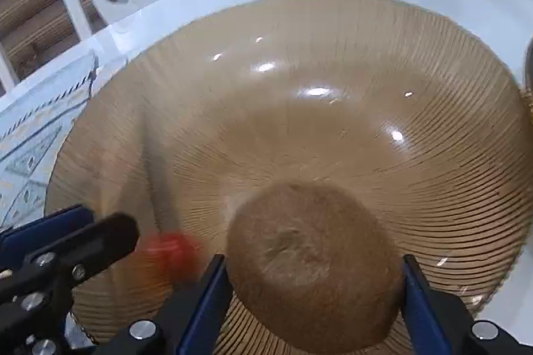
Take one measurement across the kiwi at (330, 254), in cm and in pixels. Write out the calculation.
Real size: about 4.5 cm
Edges: (262, 323), (371, 214)
Size in pixels = sqrt((371 - 262)^2 + (323 - 214)^2) = 154 px
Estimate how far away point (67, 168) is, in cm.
18.2
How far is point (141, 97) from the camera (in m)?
0.235
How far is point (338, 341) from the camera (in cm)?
9.0
